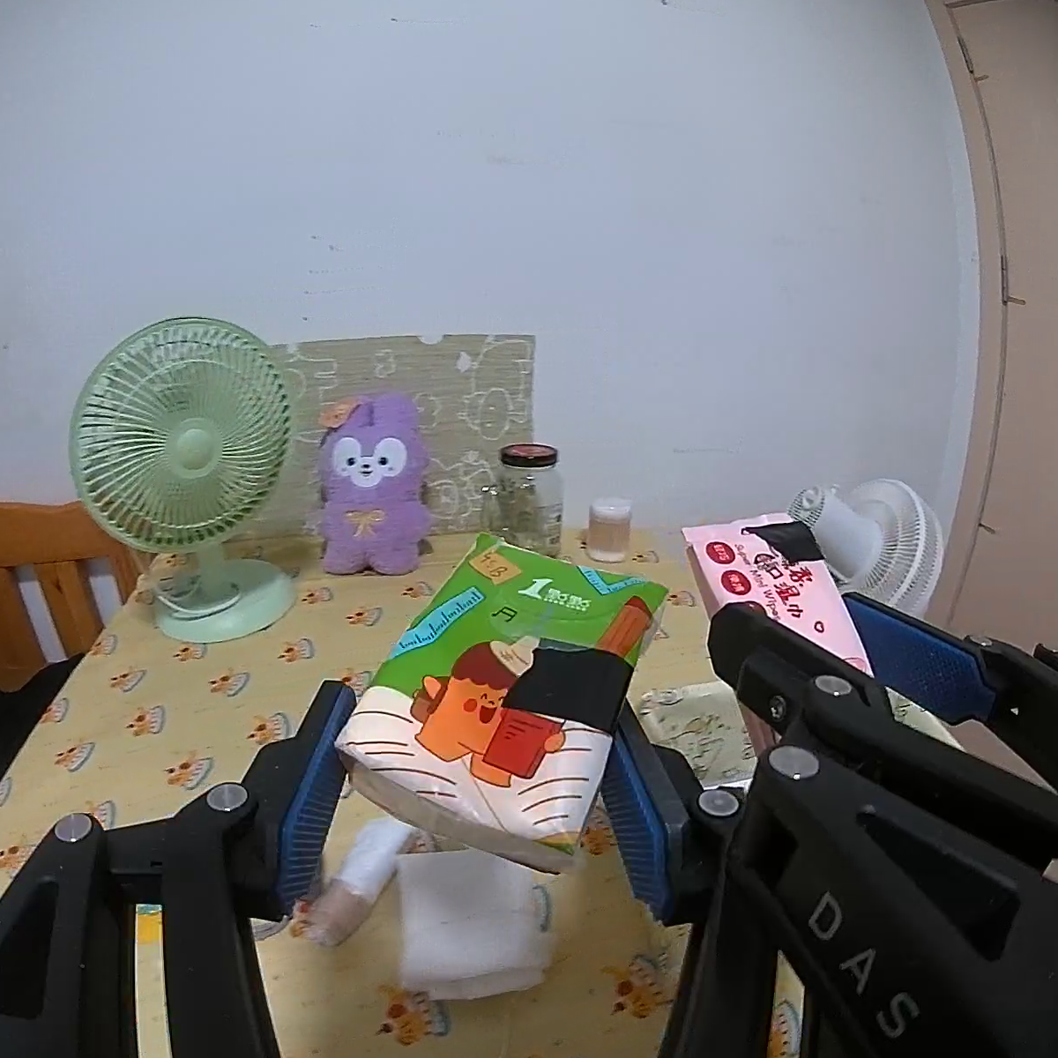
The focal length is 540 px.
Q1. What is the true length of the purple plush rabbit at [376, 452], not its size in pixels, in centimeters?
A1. 22.2

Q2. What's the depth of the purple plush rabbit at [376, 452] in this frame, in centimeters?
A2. 64.7

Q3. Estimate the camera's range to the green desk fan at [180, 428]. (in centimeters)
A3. 40.5

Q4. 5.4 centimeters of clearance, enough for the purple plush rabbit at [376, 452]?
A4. no

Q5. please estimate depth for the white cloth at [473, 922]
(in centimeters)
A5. 23.3

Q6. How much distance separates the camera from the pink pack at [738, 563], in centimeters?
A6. 13.4

